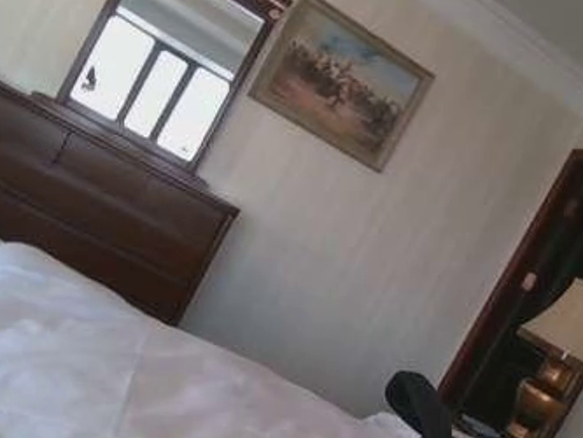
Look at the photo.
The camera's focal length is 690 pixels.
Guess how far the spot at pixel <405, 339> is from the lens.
3860 mm
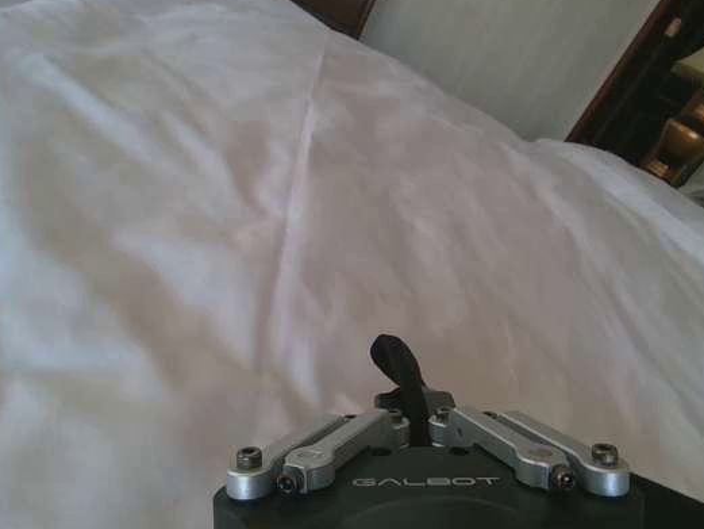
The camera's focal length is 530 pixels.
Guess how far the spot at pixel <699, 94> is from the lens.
2242 mm
